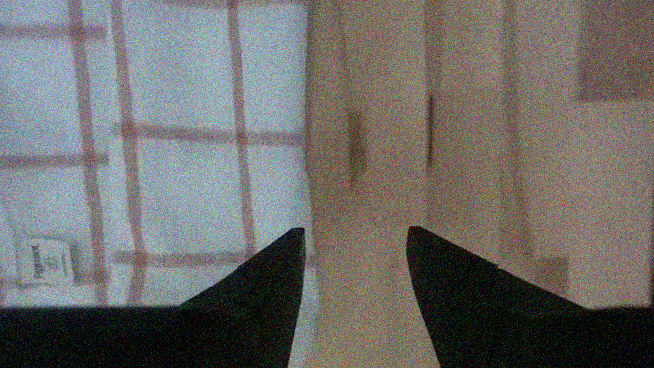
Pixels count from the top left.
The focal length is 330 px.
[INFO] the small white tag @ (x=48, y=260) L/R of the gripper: left
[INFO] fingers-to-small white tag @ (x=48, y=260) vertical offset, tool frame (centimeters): 4.5 down
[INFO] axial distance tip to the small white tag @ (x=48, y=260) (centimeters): 6.1
